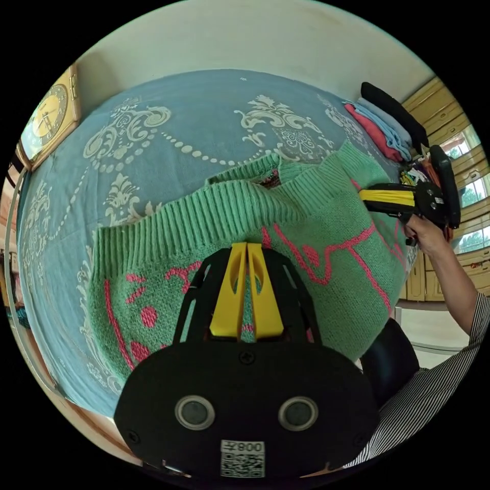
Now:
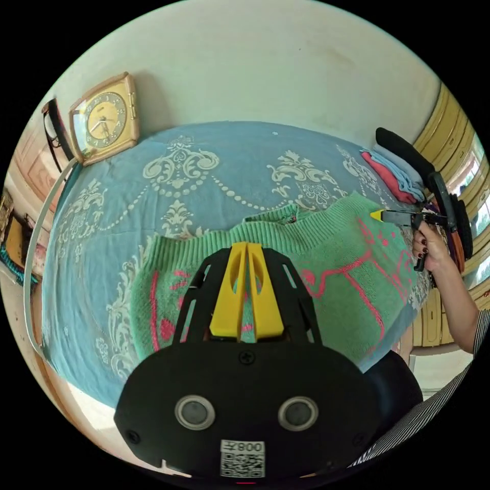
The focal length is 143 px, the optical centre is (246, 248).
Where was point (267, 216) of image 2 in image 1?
[239, 172]
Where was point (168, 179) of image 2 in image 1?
[110, 150]
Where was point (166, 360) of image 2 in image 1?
on the gripper
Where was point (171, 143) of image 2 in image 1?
[115, 109]
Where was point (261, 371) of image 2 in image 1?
on the gripper
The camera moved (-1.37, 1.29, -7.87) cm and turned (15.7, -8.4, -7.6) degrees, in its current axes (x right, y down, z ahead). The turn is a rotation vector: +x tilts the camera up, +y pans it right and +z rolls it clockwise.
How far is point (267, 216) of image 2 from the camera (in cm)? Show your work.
In image 1: (239, 172)
Lens distortion: too large to triangulate
Depth: about 31.4 cm
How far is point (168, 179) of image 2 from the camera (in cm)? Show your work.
In image 1: (110, 150)
Lens distortion: too large to triangulate
Depth: about 35.2 cm
